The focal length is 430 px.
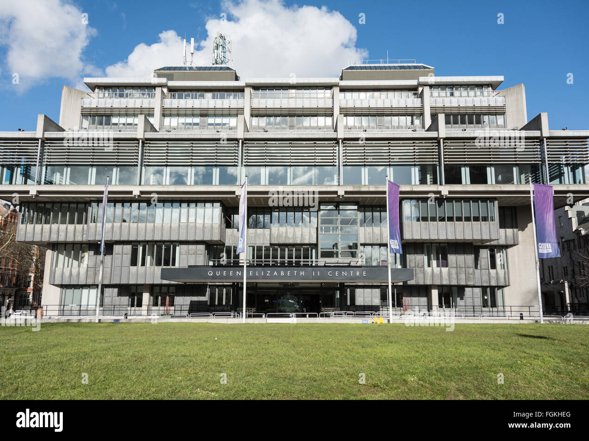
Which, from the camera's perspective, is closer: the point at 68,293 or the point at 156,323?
the point at 156,323

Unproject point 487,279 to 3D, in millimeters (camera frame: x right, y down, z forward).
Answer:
(19700, 6070, 44304)

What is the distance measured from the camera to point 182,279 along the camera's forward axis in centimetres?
3916

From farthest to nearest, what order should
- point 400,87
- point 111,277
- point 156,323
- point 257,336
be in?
point 400,87, point 111,277, point 156,323, point 257,336

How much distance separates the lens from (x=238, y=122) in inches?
1737

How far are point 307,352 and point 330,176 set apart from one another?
30.2 m

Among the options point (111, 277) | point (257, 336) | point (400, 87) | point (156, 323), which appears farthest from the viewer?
point (400, 87)

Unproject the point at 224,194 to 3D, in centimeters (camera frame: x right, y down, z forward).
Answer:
(-696, -259, 4286)

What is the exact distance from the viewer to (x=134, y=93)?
52.7 metres

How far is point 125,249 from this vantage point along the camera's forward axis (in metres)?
43.8

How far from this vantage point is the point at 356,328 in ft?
81.9

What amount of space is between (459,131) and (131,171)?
1320 inches

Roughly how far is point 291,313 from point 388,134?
20.0 meters

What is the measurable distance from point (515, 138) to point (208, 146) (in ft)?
101

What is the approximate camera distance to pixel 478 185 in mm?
42174

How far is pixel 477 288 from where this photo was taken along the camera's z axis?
45114mm

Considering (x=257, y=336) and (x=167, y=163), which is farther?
(x=167, y=163)

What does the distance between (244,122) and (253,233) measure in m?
11.4

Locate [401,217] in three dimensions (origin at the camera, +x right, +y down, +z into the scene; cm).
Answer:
(1077, -35, 4350)

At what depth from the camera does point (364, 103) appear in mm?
51022

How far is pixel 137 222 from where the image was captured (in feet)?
143

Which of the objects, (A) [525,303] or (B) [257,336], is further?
(A) [525,303]
